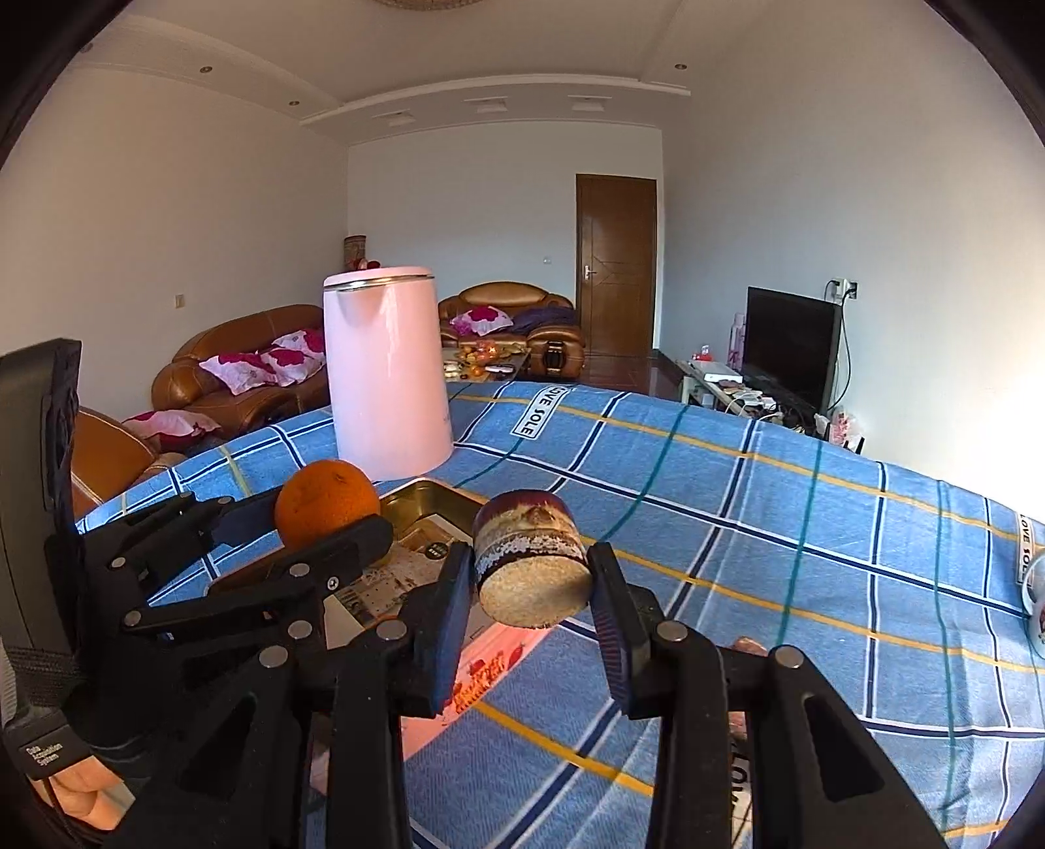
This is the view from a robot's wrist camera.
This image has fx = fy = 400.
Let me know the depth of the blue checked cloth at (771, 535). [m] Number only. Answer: 0.291
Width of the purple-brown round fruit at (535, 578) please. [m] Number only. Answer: 0.029
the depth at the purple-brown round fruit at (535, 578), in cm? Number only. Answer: 10.2
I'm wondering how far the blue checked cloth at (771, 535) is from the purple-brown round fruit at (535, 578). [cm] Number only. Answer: 28.2
